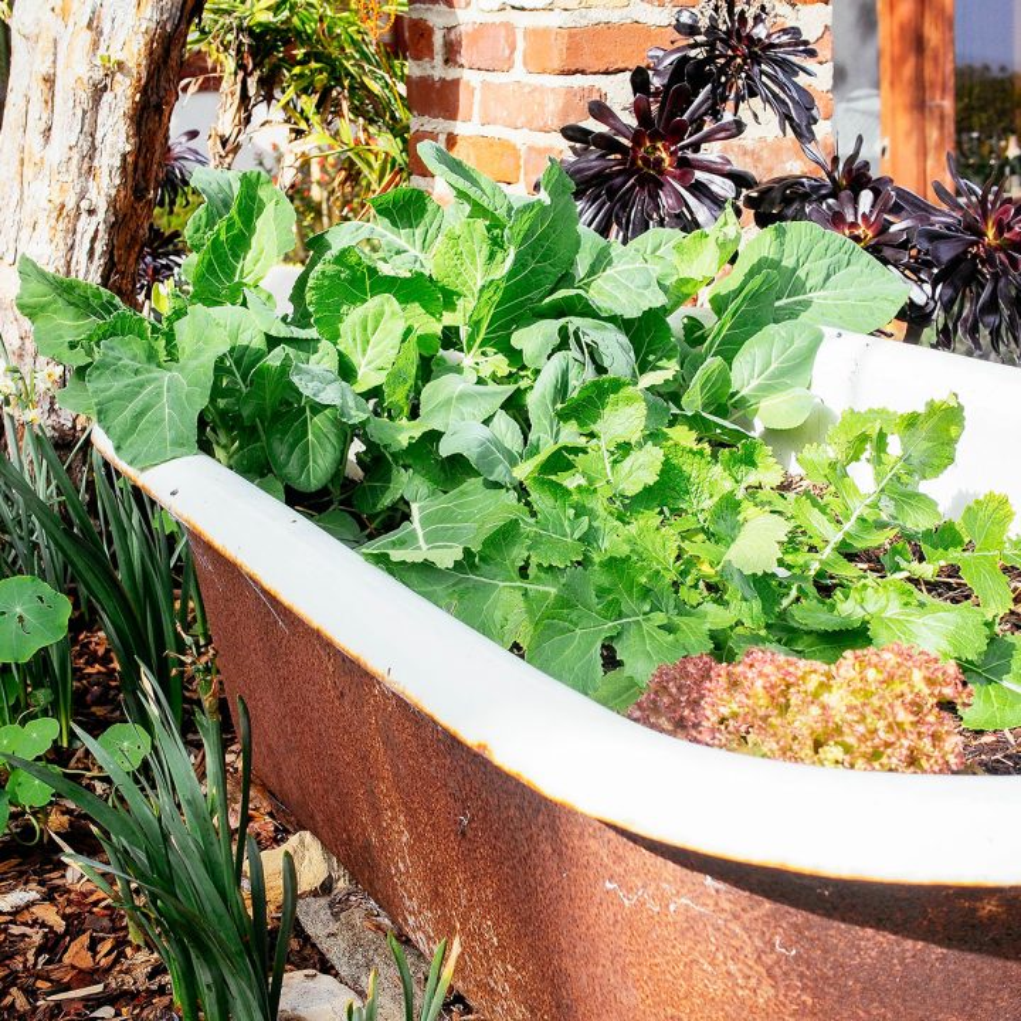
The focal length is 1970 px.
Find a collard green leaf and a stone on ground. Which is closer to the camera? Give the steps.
Collard green leaf: pixel (813, 281), depth ~ 193.9 cm
Stone on ground: pixel (314, 997), depth ~ 165.2 cm
Comparison: 165.2 < 193.9
Closer to the camera: stone on ground
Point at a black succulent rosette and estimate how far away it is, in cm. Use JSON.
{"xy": [654, 162], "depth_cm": 209.2}
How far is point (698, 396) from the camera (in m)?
1.844
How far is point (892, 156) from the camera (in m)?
3.077
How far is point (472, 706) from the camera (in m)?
1.315
